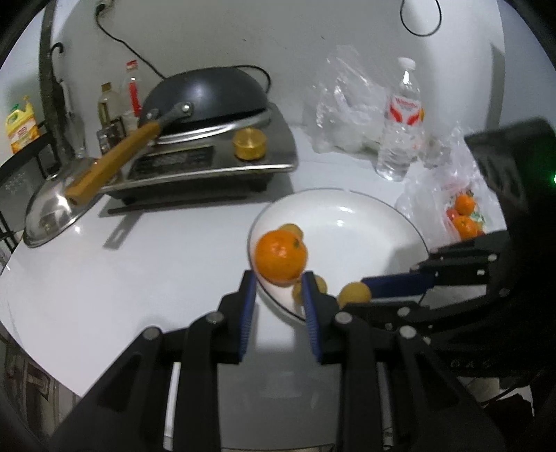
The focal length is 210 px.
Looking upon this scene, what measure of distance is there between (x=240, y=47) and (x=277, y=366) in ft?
2.298

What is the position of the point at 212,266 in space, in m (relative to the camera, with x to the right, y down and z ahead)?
(-0.065, 0.043, 0.207)

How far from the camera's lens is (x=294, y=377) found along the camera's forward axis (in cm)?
12.5

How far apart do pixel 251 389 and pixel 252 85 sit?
48.7 centimetres

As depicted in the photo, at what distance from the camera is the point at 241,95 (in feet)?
1.128

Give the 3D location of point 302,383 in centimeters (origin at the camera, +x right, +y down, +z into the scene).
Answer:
(1.9, 11.4, 12.1)

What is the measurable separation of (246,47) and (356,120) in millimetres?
408

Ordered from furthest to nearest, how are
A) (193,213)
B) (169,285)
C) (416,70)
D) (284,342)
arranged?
(416,70) → (193,213) → (169,285) → (284,342)

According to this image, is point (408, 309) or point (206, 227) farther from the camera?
point (206, 227)

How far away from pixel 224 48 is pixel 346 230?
1.988ft

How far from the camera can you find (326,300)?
0.094 meters

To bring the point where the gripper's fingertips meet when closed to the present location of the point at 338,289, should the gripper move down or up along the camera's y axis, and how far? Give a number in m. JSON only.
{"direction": "down", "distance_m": 0.023}

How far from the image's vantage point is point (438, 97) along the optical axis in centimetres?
51.0

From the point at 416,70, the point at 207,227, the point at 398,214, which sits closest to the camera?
the point at 398,214

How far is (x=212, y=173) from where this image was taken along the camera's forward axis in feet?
0.773

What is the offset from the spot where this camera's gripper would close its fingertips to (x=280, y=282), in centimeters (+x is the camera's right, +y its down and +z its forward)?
(0.4, 1.2, 3.6)

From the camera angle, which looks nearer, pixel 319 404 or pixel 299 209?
pixel 319 404

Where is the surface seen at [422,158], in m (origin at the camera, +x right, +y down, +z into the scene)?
(0.368, -0.166, 0.428)

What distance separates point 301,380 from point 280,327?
48 mm

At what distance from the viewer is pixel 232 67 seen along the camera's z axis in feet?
1.192

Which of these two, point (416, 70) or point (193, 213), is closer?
point (193, 213)

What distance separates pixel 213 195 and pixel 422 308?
0.911 ft

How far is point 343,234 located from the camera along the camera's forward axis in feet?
0.756

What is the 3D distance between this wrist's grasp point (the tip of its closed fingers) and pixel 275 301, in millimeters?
22

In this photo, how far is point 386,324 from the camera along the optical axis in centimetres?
10.3

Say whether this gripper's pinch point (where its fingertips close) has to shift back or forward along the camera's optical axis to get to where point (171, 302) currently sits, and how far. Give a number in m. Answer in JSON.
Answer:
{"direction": "forward", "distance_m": 0.042}

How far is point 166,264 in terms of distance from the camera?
208 millimetres
